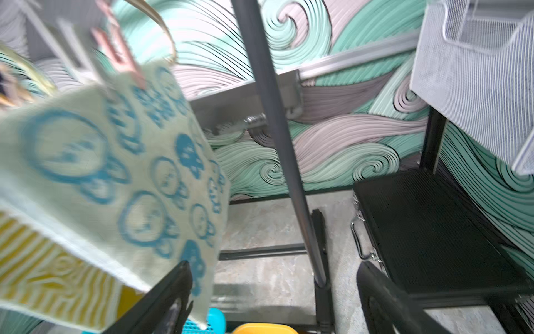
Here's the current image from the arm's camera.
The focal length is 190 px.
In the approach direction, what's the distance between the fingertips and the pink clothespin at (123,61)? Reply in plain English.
Counting only the direction the gripper points, the pink clothespin at (123,61) is ahead of the jaw tips by 6.5 inches.
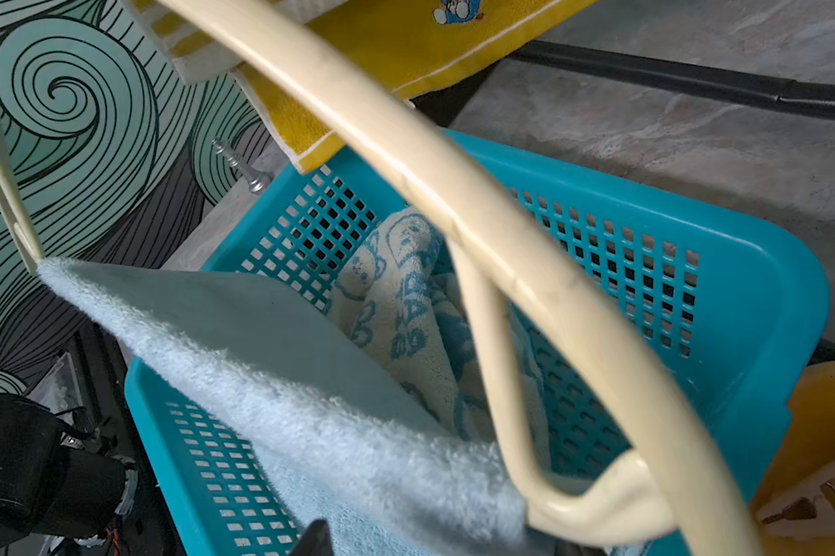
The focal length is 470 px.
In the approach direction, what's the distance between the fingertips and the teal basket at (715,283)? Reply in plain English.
Counting only the direction the gripper points, the teal basket at (715,283) is ahead of the jaw tips by 5.0 inches.
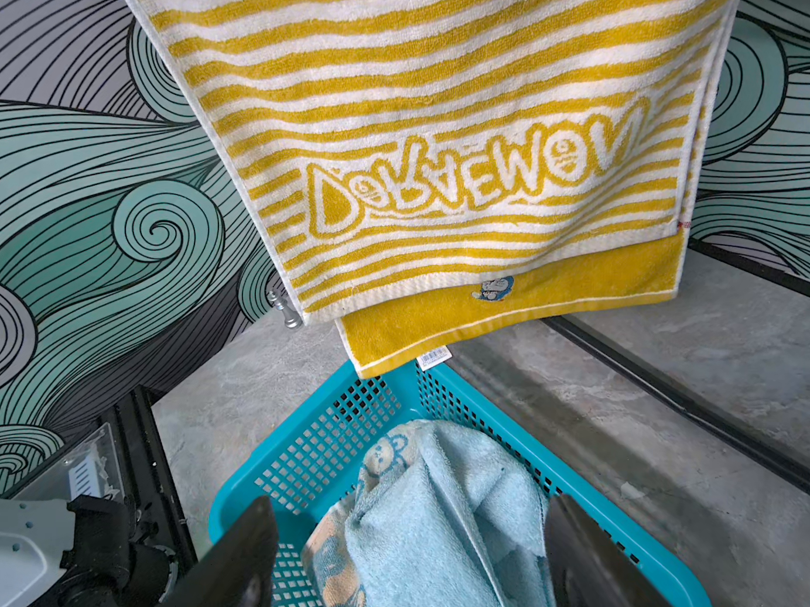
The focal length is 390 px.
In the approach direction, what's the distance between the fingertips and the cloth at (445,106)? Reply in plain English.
Counting only the direction the gripper points, the cloth at (445,106) is ahead of the jaw tips by 8.5 inches.
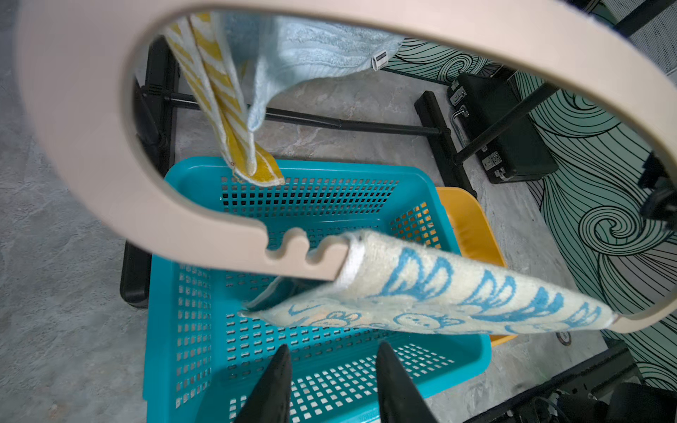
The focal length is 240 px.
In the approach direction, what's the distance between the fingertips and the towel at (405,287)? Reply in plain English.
Counting only the direction the gripper points, the towel at (405,287) is ahead of the jaw tips by 0.8 inches.
